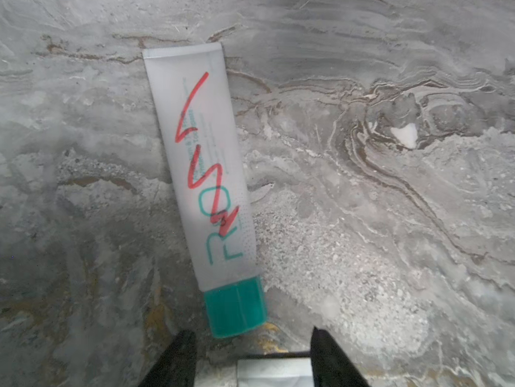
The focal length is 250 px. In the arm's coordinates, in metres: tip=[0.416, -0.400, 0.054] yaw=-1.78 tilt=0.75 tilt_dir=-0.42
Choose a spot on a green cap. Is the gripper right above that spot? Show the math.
Green cap: pixel (236, 312)
Spot straight below the gripper: (245, 332)
Offset right in the picture ≈ -0.005 m
Offset up in the picture ≈ 0.009 m
Picture right, in the arm's axes = (cos(yaw), sin(yaw)) = (cos(-1.78), sin(-1.78)) = (-0.208, -0.978)
Picture up, in the arm's axes = (-sin(yaw), cos(yaw)) = (0.978, -0.208)
Move = offset right × picture right + offset up × picture up = -0.005 × (-0.208, -0.978) + 0.009 × (0.978, -0.208) = (0.010, 0.003) m
Goal = tip + move = (0.416, -0.400) + (0.010, 0.003) = (0.426, -0.397) m
Length of the move = √(0.010² + 0.003²) = 0.010 m
Lined up (within 0.02 m)? 0.010 < 0.02, so yes
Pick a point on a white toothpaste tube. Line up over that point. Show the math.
White toothpaste tube: pixel (185, 70)
Spot straight below the gripper: (245, 332)
Offset right in the picture ≈ -0.040 m
Offset up in the picture ≈ 0.144 m
Picture right, in the arm's axes = (cos(yaw), sin(yaw)) = (cos(-1.78), sin(-1.78)) = (-0.208, -0.978)
Picture up, in the arm's axes = (-sin(yaw), cos(yaw)) = (0.978, -0.208)
Move = offset right × picture right + offset up × picture up = -0.040 × (-0.208, -0.978) + 0.144 × (0.978, -0.208) = (0.149, 0.009) m
Goal = tip + move = (0.416, -0.400) + (0.149, 0.009) = (0.565, -0.391) m
Length of the move = √(0.149² + 0.009²) = 0.149 m
Lined up to begin with (within 0.02 m)? 0.149 ≥ 0.02, so no
